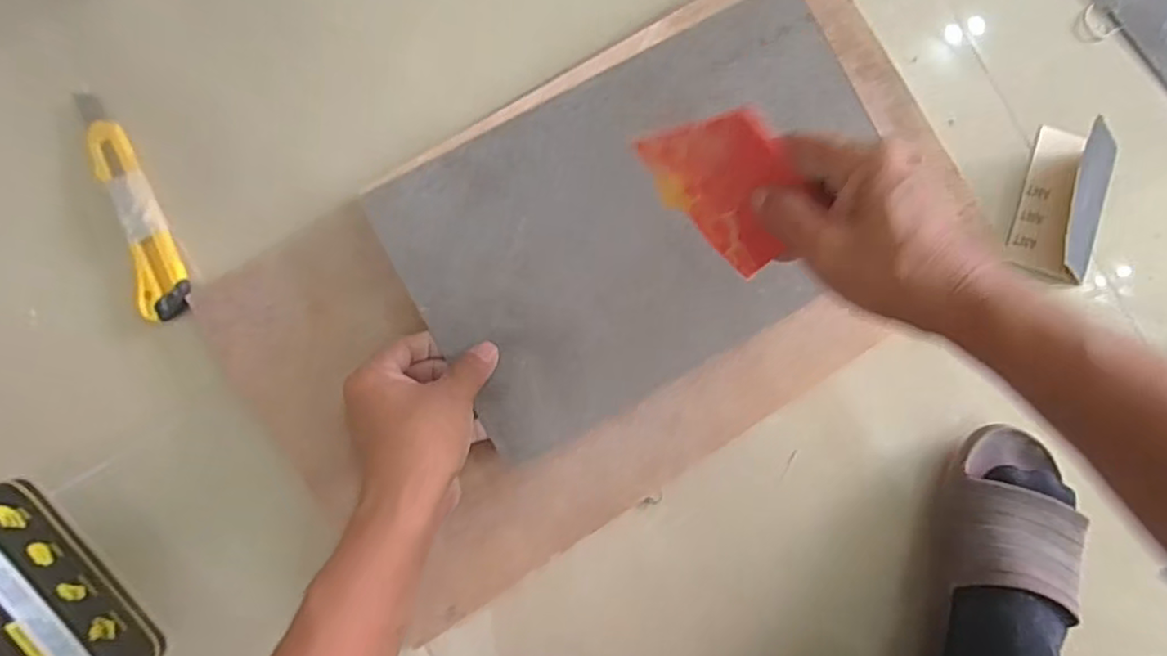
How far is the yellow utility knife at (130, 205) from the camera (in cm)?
46.4
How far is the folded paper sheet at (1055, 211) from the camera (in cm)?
50.2
